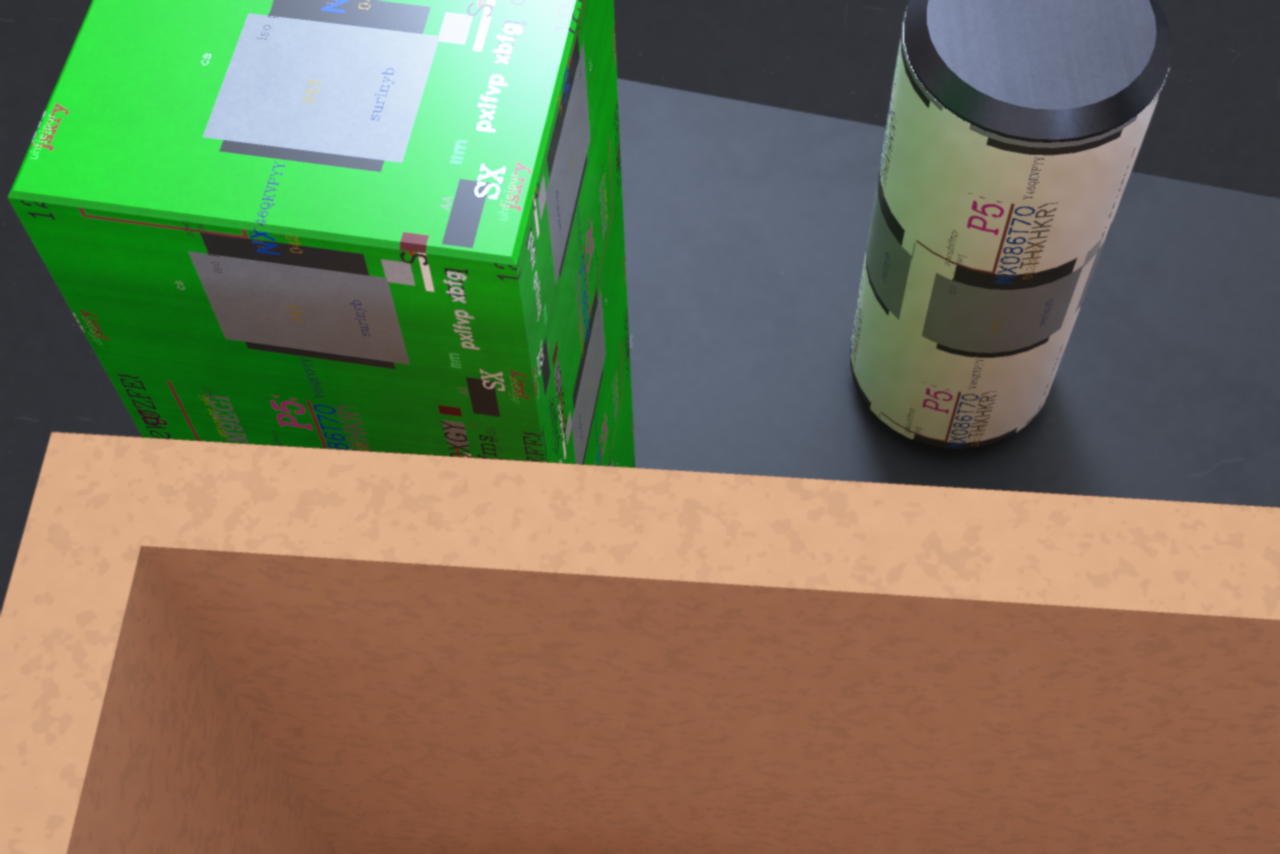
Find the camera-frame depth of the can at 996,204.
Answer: 0.352 m
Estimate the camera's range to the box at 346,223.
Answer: 0.230 m
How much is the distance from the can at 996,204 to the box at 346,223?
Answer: 0.166 m
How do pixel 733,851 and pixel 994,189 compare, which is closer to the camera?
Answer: Pixel 733,851
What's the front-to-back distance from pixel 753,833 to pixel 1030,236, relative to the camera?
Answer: 0.085 m
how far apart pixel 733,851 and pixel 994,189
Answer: 0.145 m
